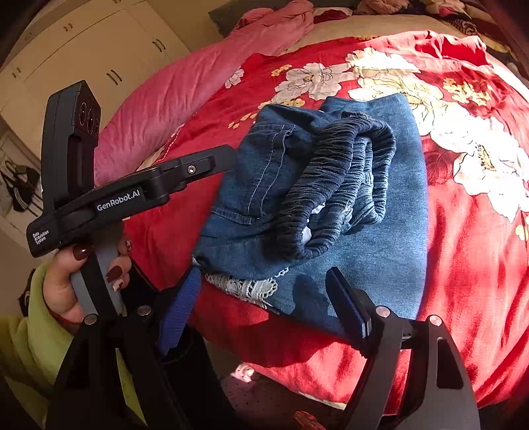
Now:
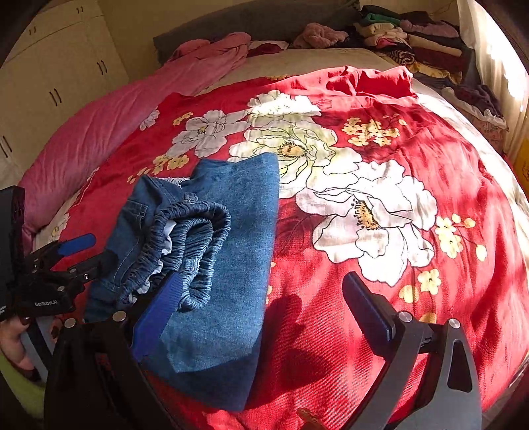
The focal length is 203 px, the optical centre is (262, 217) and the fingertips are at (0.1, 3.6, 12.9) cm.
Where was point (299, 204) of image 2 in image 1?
[435, 141]
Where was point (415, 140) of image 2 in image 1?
[504, 104]
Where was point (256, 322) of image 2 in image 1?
[425, 242]
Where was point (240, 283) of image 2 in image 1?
[406, 204]
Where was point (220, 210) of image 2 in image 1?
[388, 130]
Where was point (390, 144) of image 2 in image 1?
[486, 105]
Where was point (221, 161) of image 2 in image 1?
[350, 100]
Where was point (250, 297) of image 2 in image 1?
[418, 216]
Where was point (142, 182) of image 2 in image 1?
[270, 111]
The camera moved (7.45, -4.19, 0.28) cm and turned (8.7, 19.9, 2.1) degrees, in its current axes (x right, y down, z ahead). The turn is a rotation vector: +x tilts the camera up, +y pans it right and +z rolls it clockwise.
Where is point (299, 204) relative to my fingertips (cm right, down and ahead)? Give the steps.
In image 1: (435, 141)
Lens distortion: too large to triangulate
Depth ≈ 18.8 cm
Right of the camera = (x - centre x) * depth / focal length = (299 - 262) * 18.8 / 203 = 3.4 cm
Down from the camera = (y - centre y) * depth / focal length = (204 - 217) * 18.8 / 203 = -1.2 cm
From the fingertips = (right, down, depth) - fingertips = (3.4, -1.2, 18.8) - (0.1, 3.6, 12.9) = (3.3, -4.8, 5.9) cm
Between the fingers? no
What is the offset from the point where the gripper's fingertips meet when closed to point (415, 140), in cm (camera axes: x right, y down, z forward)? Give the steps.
In image 1: (504, 104)
Lens distortion: too large to triangulate
Depth ≈ 20.5 cm
Right of the camera ≈ 21.0 cm
Down from the camera ≈ -10.6 cm
From the fingertips = (right, down, depth) - fingertips = (21.0, -10.6, 20.5) - (0.1, 3.6, 12.9) = (20.9, -14.2, 7.6) cm
Between the fingers? no
